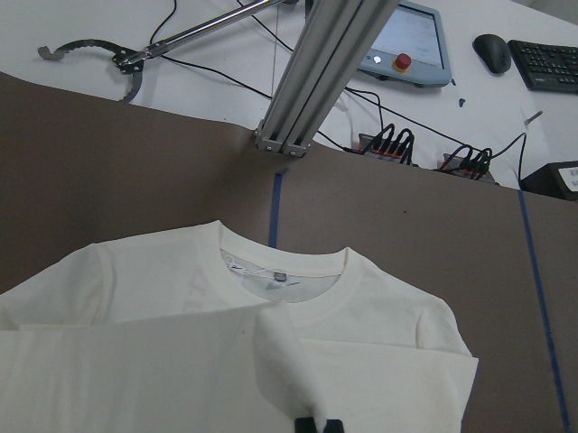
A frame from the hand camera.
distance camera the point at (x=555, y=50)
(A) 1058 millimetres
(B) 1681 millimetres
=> A
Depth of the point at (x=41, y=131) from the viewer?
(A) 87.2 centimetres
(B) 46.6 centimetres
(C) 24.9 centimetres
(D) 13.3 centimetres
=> B
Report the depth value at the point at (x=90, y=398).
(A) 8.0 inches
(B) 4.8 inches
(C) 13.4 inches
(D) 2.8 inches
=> C
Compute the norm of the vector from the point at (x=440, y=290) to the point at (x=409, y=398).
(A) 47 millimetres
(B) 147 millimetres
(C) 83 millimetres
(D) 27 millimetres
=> B
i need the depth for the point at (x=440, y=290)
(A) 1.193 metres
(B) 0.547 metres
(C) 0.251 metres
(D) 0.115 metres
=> B
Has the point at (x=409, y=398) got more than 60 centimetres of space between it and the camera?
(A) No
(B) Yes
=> A
